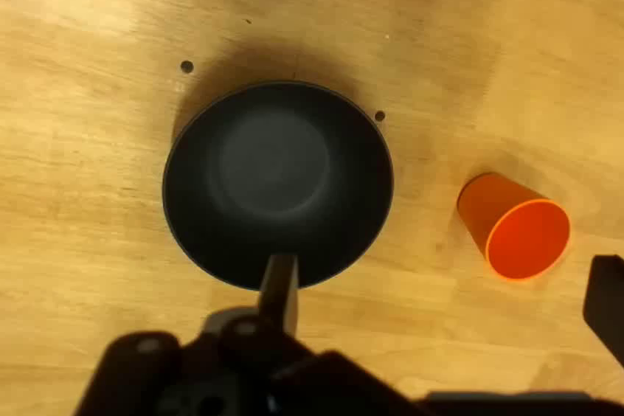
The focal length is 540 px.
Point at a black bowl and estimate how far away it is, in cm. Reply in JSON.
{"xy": [275, 170], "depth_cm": 46.5}
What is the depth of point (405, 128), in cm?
47.6
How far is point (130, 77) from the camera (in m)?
0.412
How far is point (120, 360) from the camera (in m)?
0.102
